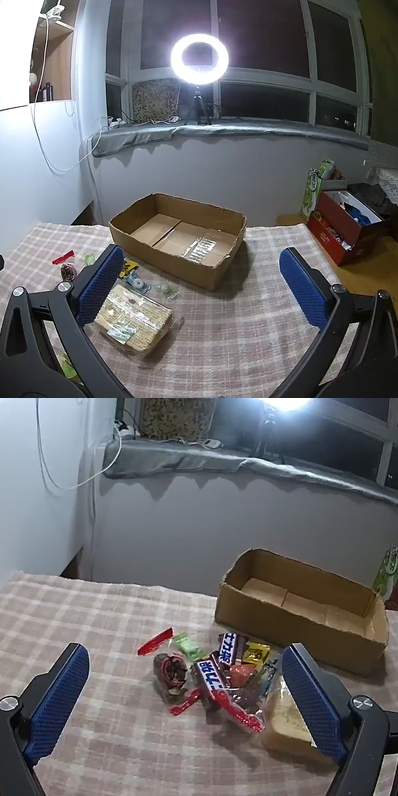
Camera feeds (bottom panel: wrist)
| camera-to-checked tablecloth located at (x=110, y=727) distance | 0.24 metres. |
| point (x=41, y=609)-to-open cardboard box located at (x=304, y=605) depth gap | 0.11 metres. |
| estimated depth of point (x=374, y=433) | 1.27 metres. |
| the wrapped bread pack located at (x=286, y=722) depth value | 0.24 metres. |
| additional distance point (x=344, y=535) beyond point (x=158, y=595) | 0.41 metres. |
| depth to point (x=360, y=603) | 0.45 metres. |
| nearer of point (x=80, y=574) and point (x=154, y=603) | Point (x=154, y=603). |
